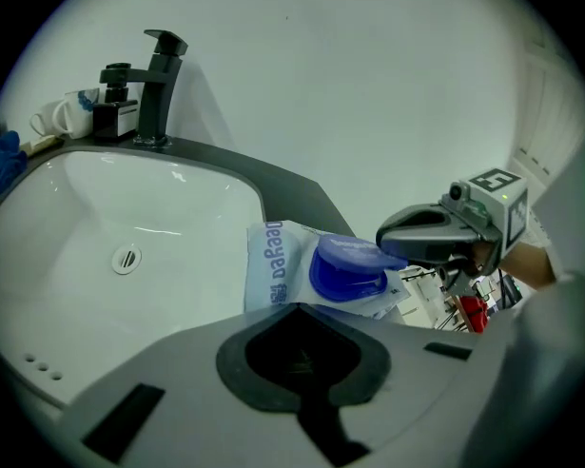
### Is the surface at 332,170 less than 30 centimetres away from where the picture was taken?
Nope

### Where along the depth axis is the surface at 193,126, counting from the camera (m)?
0.217 metres

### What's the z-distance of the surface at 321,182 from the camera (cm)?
39.8 centimetres

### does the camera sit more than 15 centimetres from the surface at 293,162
Yep

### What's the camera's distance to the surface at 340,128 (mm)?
293 millimetres

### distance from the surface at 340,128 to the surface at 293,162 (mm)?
142 millimetres

